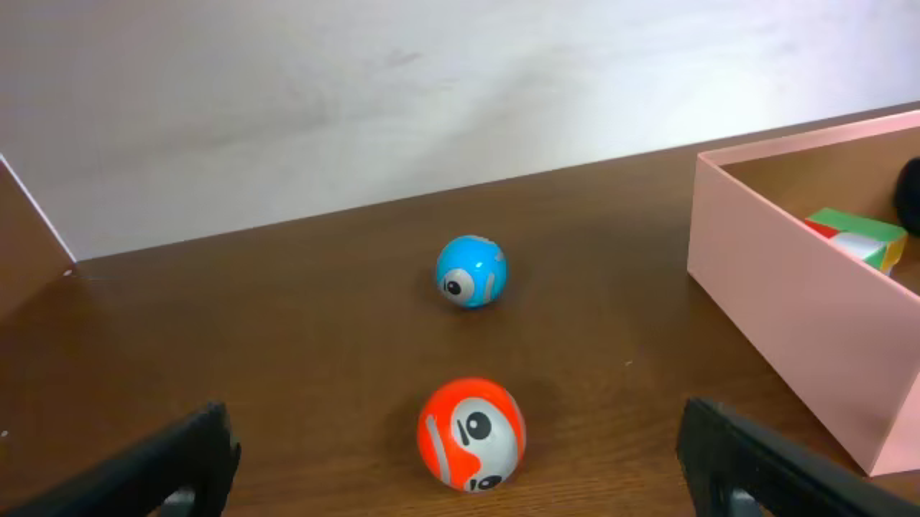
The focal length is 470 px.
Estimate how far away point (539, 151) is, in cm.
60.6
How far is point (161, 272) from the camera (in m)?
0.57
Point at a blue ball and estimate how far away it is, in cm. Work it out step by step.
Position in the image: (470, 275)
Opposite edges: (436, 271), (506, 271)
Size in the image = 506 − 436 = 70 px
True size ≈ 5.7 cm
Depth = focal length × true size / size in the image = 470 × 5.7 / 70 = 38.3 cm
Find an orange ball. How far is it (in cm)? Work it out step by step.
Position in the image: (470, 435)
Opposite edges: (446, 384), (496, 485)
Size in the image = √((496 − 446)² + (485 − 384)²) = 113 px
True size ≈ 5.5 cm
Depth = focal length × true size / size in the image = 470 × 5.5 / 113 = 22.9 cm
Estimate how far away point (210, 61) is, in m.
0.54
